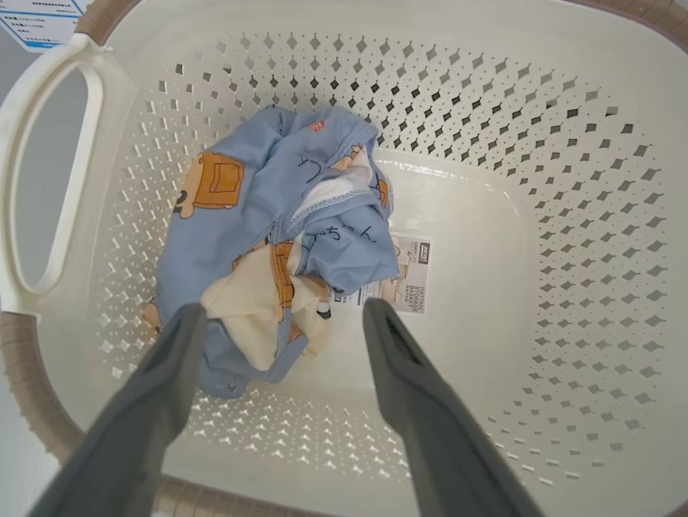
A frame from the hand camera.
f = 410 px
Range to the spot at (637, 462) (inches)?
7.0 in.

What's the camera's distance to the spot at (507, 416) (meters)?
0.253 m.

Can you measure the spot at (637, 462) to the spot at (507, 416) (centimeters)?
8.0 cm.

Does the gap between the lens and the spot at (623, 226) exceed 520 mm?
Nope.

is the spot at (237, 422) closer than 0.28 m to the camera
Yep.

